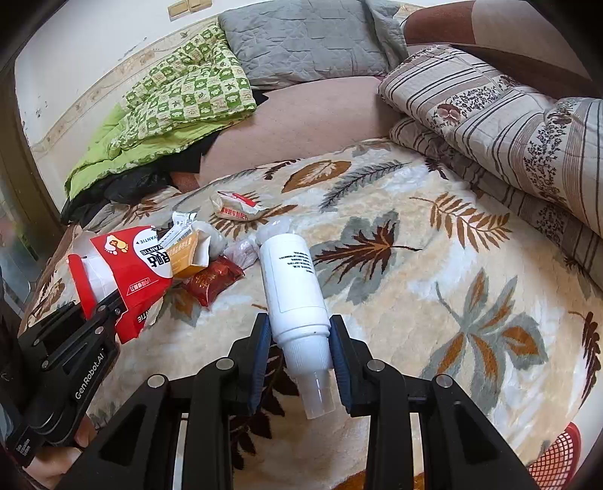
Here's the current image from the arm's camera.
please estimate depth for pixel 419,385 6.6 centimeters
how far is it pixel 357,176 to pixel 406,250 21.5 centimeters
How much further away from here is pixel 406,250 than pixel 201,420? 20.1 centimeters
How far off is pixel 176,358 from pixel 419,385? 22.3 centimeters
